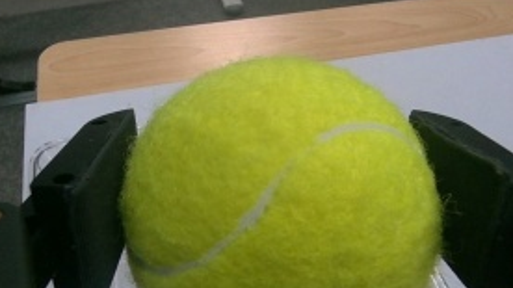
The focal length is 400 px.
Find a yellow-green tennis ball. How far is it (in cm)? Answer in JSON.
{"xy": [281, 201], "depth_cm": 6.9}
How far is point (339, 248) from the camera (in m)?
0.070
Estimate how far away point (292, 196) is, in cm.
6.9
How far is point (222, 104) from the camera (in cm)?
7.8
